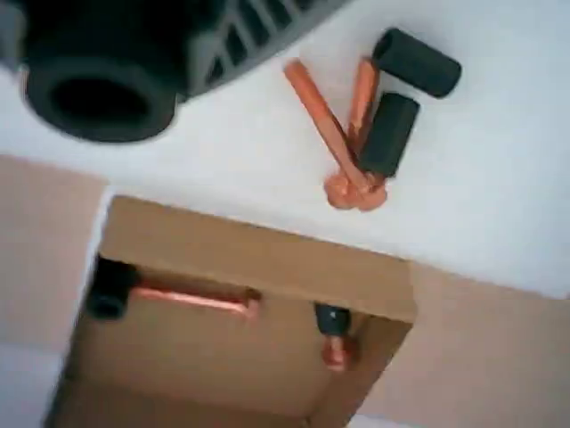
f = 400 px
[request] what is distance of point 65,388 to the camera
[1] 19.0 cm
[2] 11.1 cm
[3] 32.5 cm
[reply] [3] 32.5 cm
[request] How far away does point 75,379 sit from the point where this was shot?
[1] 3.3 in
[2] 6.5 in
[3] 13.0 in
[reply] [3] 13.0 in
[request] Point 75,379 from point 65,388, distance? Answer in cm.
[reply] 0.9 cm.
